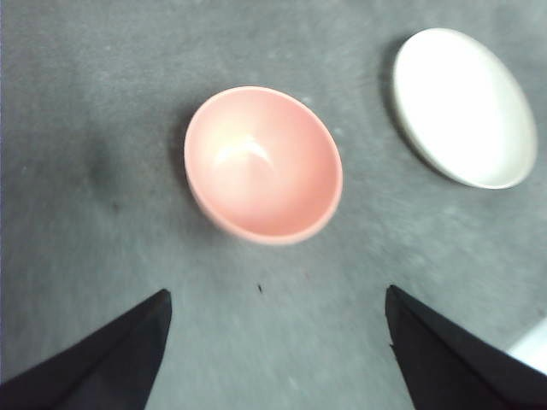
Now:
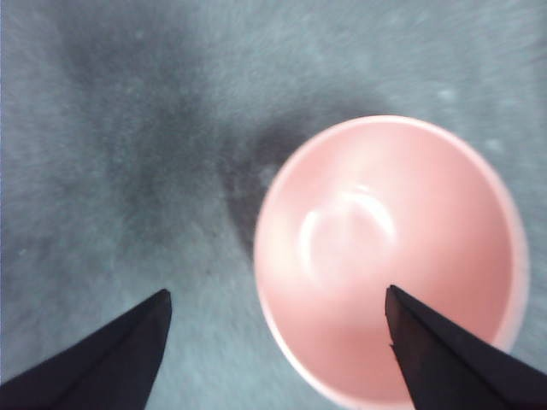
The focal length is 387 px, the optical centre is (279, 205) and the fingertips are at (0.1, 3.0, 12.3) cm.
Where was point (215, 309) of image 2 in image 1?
[157, 215]
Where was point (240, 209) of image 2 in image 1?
[174, 155]
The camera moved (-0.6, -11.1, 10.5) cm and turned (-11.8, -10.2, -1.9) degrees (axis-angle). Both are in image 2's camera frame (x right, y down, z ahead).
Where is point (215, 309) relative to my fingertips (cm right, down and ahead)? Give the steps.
Match in image 1: (157, 215)
Lens distortion: small
Corrected for the turn = (157, 215) rotated by (11.8, 10.2, 1.9) degrees = (229, 133)
Parallax in y = 133 − 309 = -176 px
Pixels from centre = 133 − 205 = -72 px
Depth = (focal length × move down − pixels from centre × move ahead) ÷ parallax = (387 × (-11.1) − (-72) × 10.5) ÷ (-176) = (-4295.7 − (-756)) ÷ (-176) = -3539.7 ÷ (-176) = 20.1 cm
Right of the camera = (x − centre x) × depth ÷ focal length = (215 − 279) × 20.1 ÷ 387 = -3.3 cm
Down from the camera = (y − centre y) × depth ÷ focal length = (309 − 205) × 20.1 ÷ 387 = 5.4 cm
Offset = (right, down, depth) − fingertips = (-3.3, 5.4, 20.1) − (0.1, 3.0, 12.3) = (-3.4, 2.4, 7.8) cm
Would closing now pinch that exact spot? no
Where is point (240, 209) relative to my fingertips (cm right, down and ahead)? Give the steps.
Match in image 1: (174, 155)
Lens distortion: small
Corrected for the turn = (174, 155) rotated by (11.8, 10.2, 1.9) degrees = (245, 71)
Parallax in y = 71 − 209 = -138 px
Pixels from centre = 71 − 205 = -134 px
Depth = (focal length × move down − pixels from centre × move ahead) ÷ parallax = (387 × (-11.1) − (-134) × 10.5) ÷ (-138) = (-4295.7 − (-1407)) ÷ (-138) = -2888.7 ÷ (-138) = 20.9 cm
Right of the camera = (x − centre x) × depth ÷ focal length = (240 − 279) × 20.9 ÷ 387 = -2.1 cm
Down from the camera = (y − centre y) × depth ÷ focal length = (209 − 205) × 20.9 ÷ 387 = 0.2 cm
Offset = (right, down, depth) − fingertips = (-2.1, 0.2, 20.9) − (0.1, 3.0, 12.3) = (-2.2, -2.8, 8.6) cm
Would closing now pinch that exact spot? no
